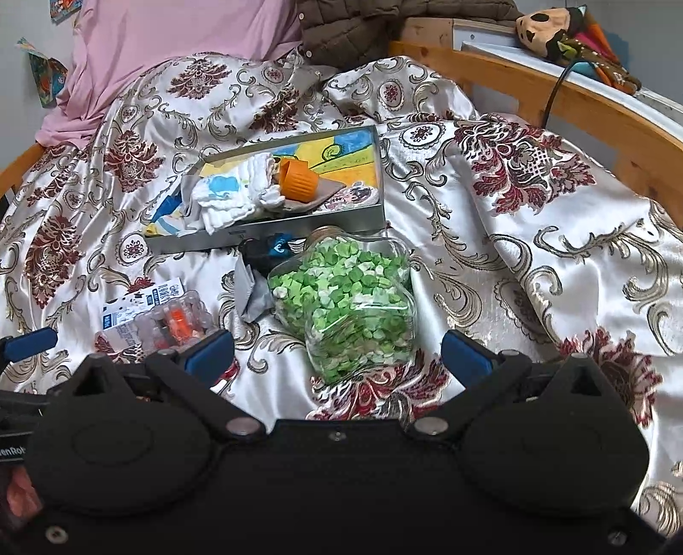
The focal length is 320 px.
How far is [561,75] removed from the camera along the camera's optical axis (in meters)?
0.33

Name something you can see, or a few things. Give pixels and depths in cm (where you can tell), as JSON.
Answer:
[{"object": "orange cup", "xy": [297, 182]}, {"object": "wooden bed rail", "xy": [555, 97], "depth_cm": 35.8}, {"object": "white folded cloth", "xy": [226, 197]}, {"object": "grey folded cloth", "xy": [252, 292]}, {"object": "grey metal tray", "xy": [299, 225]}]

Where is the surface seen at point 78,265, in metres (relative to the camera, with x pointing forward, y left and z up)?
(0.348, 0.388, 0.002)

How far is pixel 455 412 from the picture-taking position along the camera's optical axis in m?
0.06

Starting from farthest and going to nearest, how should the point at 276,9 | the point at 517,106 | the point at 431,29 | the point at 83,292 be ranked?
the point at 276,9 > the point at 431,29 > the point at 517,106 > the point at 83,292

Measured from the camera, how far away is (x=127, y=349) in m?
0.25

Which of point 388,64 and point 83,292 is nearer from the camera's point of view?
point 83,292

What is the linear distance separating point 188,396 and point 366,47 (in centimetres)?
89.6

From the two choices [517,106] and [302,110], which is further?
[302,110]

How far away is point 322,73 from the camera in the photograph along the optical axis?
0.71m

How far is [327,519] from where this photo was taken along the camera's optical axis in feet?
0.12

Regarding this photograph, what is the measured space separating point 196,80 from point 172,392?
0.82m

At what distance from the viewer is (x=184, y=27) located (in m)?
0.75

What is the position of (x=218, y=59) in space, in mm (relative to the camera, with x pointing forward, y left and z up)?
(678, 334, 564)

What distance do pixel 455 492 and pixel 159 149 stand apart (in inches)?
28.55

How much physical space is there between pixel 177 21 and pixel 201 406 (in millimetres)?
1215

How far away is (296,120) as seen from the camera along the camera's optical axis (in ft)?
2.19

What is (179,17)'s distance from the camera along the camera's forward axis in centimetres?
72.0
